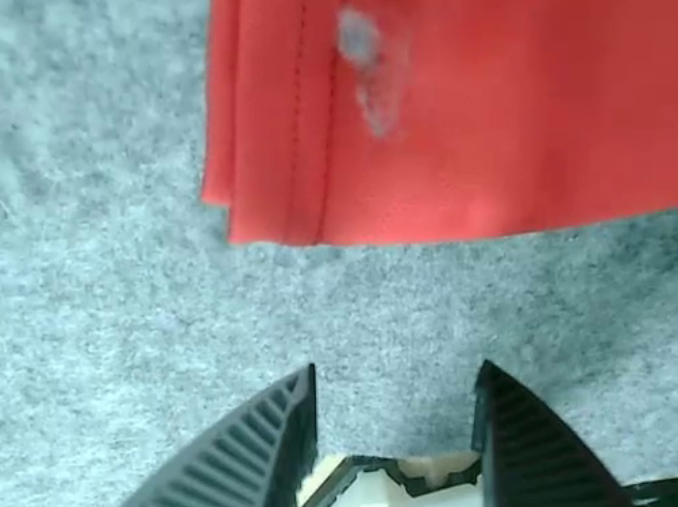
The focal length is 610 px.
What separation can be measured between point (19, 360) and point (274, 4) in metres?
0.119

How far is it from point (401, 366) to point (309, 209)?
69 mm

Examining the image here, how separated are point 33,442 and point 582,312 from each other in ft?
0.568

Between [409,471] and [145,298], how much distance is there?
12.9cm

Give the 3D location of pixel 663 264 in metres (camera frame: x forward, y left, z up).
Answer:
(0.174, -0.095, -0.003)

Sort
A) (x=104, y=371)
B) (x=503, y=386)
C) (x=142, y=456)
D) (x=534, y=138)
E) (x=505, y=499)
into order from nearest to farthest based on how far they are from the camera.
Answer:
(x=505, y=499), (x=503, y=386), (x=534, y=138), (x=104, y=371), (x=142, y=456)

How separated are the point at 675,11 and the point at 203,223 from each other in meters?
0.112

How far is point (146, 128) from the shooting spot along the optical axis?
0.432ft

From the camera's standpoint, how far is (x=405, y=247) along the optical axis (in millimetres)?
158

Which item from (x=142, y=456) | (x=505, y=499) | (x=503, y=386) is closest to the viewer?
(x=505, y=499)

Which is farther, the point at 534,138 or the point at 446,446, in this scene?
the point at 446,446

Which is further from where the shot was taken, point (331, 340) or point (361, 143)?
point (331, 340)

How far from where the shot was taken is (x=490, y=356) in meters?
0.186

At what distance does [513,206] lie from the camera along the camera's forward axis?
0.144 meters

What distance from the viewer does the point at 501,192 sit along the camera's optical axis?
5.56 inches

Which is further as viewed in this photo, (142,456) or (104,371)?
(142,456)

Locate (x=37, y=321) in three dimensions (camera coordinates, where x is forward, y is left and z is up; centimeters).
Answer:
(16.0, 7.7, -1.8)

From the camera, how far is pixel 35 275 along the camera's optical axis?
0.498 ft

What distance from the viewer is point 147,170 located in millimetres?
137

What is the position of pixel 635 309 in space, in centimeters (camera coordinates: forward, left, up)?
(18.4, -9.2, -1.7)

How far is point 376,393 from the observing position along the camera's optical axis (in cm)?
18.7

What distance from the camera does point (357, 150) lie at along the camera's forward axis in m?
0.132
